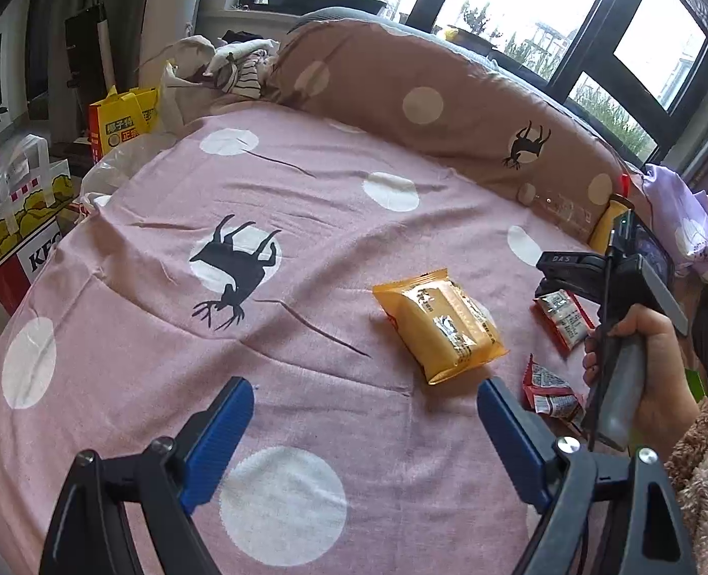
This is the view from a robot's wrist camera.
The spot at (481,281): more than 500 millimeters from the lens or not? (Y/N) N
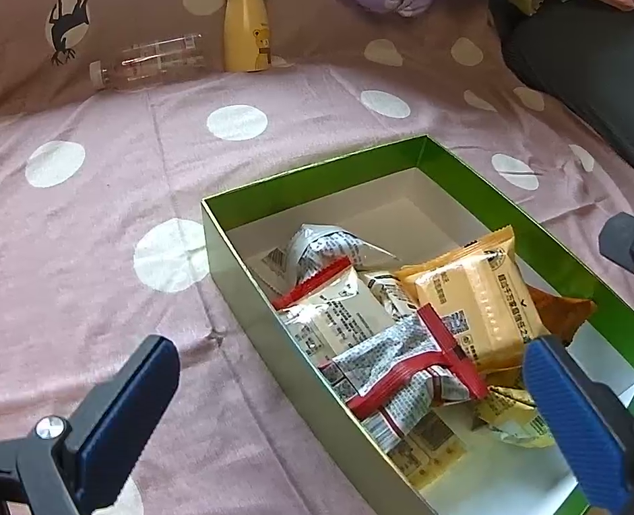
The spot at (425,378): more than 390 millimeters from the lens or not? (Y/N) N
